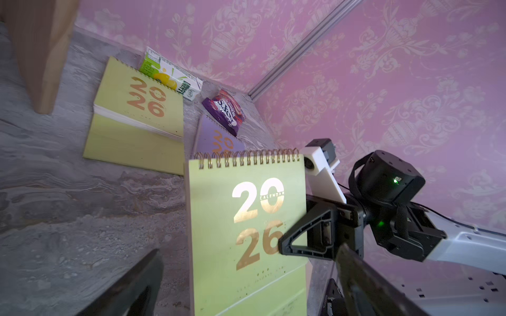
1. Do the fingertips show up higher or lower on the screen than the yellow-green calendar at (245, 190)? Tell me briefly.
The fingertips are lower in the image.
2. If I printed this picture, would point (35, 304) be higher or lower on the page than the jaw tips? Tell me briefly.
Point (35, 304) is lower in the picture.
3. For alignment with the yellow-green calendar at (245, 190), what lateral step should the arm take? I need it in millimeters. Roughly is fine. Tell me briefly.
Something like 6mm to the left.
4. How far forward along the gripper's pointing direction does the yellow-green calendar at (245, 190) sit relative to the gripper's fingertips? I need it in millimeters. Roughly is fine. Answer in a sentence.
The yellow-green calendar at (245, 190) is 82mm ahead.
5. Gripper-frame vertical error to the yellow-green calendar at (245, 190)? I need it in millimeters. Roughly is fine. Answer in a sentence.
Move the gripper 22mm down.
